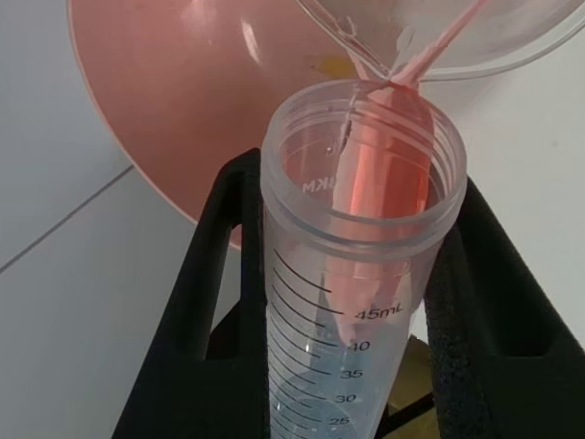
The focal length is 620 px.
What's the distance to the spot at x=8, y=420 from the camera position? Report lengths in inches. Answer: 19.6 in
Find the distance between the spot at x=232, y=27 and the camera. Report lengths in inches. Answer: 11.0 in
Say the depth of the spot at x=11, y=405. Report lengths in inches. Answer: 19.2 in
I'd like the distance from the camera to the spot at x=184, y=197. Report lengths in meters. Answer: 0.294 m
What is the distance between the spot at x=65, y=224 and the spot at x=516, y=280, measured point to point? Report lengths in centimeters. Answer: 39.0 cm
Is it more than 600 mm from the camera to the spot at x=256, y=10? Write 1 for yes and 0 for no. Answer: 0
